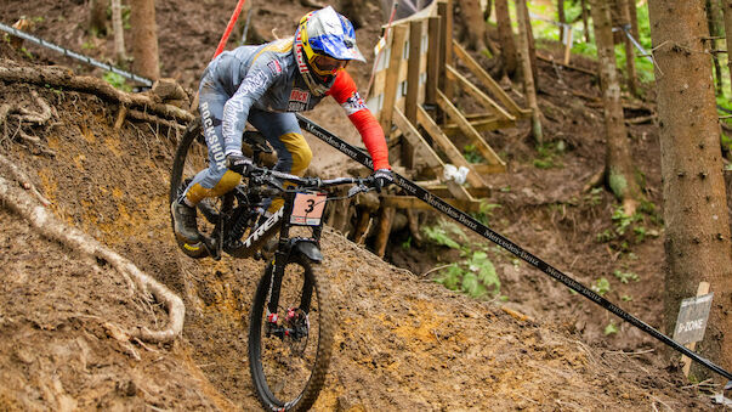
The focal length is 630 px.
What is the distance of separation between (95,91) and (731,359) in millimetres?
7232

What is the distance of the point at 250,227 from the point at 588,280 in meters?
8.68

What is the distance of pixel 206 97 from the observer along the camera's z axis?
5211 millimetres

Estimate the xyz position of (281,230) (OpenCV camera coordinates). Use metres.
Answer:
(-0.62, 0.18, 4.61)

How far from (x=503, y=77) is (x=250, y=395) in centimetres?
1448

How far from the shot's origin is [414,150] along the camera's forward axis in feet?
33.2

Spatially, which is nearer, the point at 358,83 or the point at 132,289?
the point at 132,289

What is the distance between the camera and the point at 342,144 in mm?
5957

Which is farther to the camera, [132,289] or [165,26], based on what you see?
[165,26]

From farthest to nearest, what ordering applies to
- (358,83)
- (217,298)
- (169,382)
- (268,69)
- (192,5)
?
1. (192,5)
2. (358,83)
3. (217,298)
4. (268,69)
5. (169,382)

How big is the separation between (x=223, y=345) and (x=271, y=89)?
2175mm

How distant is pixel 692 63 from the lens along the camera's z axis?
6832 millimetres

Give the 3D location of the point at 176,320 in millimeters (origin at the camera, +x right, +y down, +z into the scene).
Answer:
(-1281, 772, 4242)

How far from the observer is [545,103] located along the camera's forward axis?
1734cm

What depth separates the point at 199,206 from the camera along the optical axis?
566 centimetres

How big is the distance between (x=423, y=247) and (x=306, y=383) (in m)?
7.20

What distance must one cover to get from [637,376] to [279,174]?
3814 millimetres

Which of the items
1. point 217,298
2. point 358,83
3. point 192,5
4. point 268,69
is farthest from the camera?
point 192,5

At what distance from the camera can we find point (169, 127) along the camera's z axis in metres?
7.24

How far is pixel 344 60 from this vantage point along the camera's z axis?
443 centimetres

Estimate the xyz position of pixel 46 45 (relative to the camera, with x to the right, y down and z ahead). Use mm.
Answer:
(-4664, -2341, 9164)

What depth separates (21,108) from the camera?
5820 mm

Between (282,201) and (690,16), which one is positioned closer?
(282,201)
